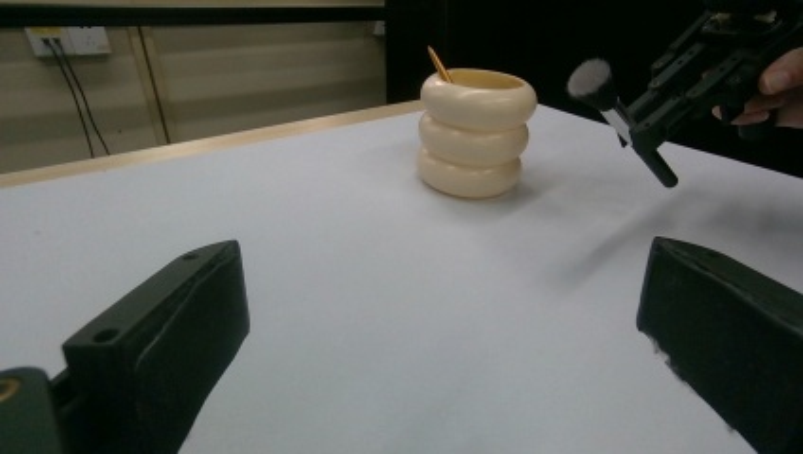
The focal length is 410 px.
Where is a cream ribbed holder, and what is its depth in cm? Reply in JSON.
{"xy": [478, 108], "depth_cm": 32.7}
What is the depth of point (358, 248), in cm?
30.0
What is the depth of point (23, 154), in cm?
117.3
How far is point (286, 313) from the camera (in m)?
0.240
